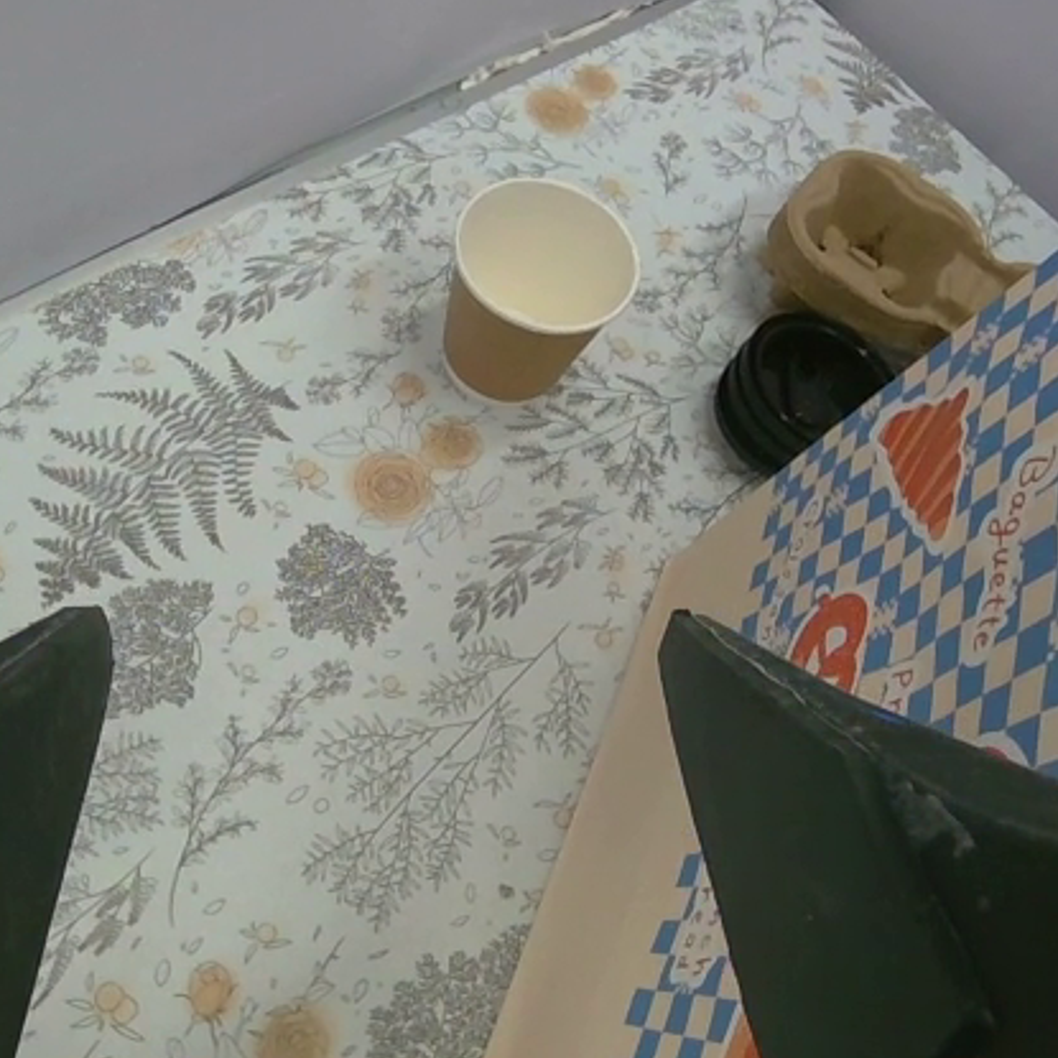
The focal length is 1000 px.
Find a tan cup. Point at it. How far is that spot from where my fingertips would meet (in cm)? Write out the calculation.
Where the fingertips would meet: at (386, 635), depth ~ 14.9 cm
Tan cup: at (549, 268), depth ~ 50.4 cm
Ahead = object depth - fingertip depth = 50.4 - 14.9 = 35.5 cm
Right of the fingertips ~ 7.9 cm
Down from the fingertips ~ -14.1 cm
Straight-line distance = sqrt(ahead**2 + right**2 + down**2) = sqrt(35.5**2 + 7.9**2 + (-14.1)**2) = 39.0 cm
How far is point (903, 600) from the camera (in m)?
0.284
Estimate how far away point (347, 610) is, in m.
0.468
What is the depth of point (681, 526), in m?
0.517
